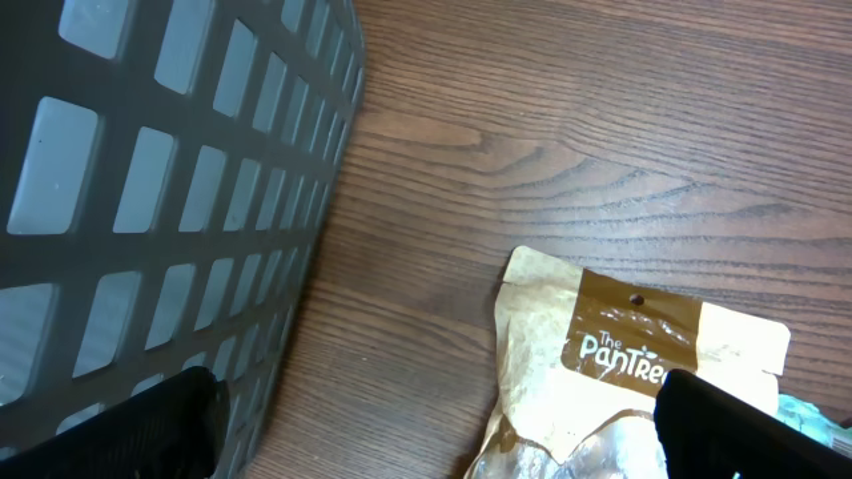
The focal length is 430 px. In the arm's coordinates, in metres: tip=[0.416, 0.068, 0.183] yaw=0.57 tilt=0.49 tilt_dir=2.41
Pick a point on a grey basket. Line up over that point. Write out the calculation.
Grey basket: pixel (181, 100)
Going straight down, the gripper lands at: (466, 298)
Offset right in the image ≈ -0.068 m
Offset up in the image ≈ 0.071 m
Image right, in the arm's axes = (cos(yaw), sin(yaw)) = (cos(0.57), sin(0.57)) = (0.842, 0.540)
Image up, in the arm's axes = (-sin(yaw), cos(yaw)) = (-0.540, 0.842)
Move = offset right × image right + offset up × image up = -0.068 × (0.842, 0.540) + 0.071 × (-0.540, 0.842) = (-0.096, 0.023) m
Target = tip + move = (0.416, 0.068) + (-0.096, 0.023) = (0.320, 0.091) m
Length of the move = √((-0.096)² + 0.023²) = 0.099 m
Lined up already (within 0.02 m)? 0.099 ≥ 0.02, so no
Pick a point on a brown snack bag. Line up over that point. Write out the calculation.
Brown snack bag: pixel (595, 333)
Going straight down, the gripper lands at: (466, 298)
Offset right in the image ≈ 0.074 m
Offset up in the image ≈ -0.014 m
Image right, in the arm's axes = (cos(yaw), sin(yaw)) = (cos(0.57), sin(0.57)) = (0.842, 0.540)
Image up, in the arm's axes = (-sin(yaw), cos(yaw)) = (-0.540, 0.842)
Move = offset right × image right + offset up × image up = 0.074 × (0.842, 0.540) + (-0.014) × (-0.540, 0.842) = (0.070, 0.028) m
Target = tip + move = (0.416, 0.068) + (0.070, 0.028) = (0.486, 0.096) m
Length of the move = √(0.070² + 0.028²) = 0.075 m
Lined up already (within 0.02 m)? 0.075 ≥ 0.02, so no
